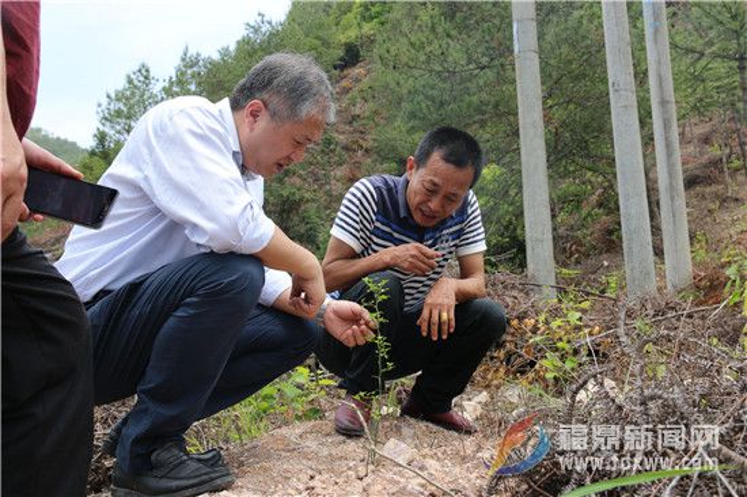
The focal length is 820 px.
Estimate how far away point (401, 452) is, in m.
2.789
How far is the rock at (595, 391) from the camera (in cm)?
234.8
